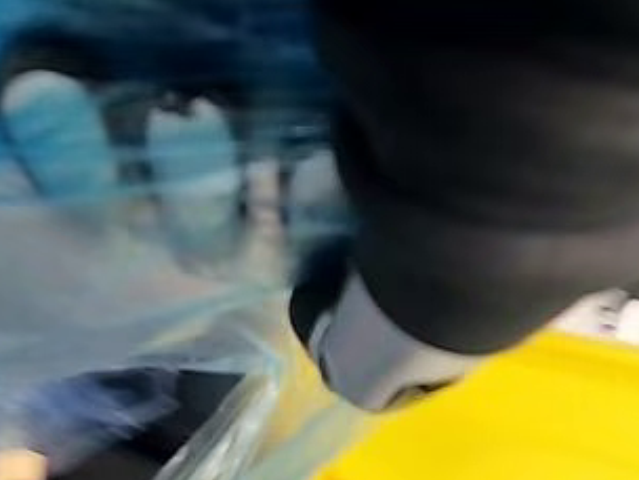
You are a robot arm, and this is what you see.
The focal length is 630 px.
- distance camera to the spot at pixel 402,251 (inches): 3
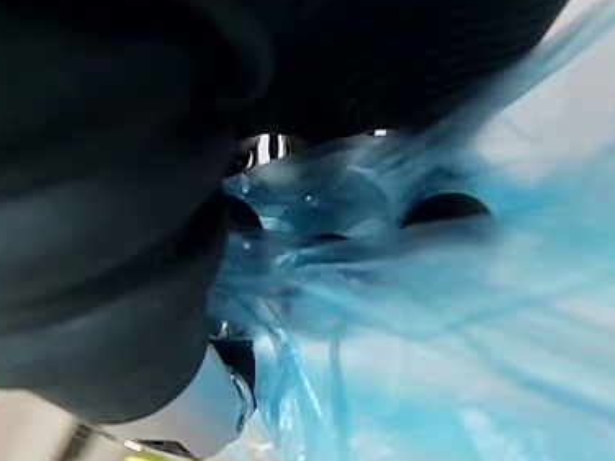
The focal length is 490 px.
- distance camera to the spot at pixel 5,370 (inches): 2
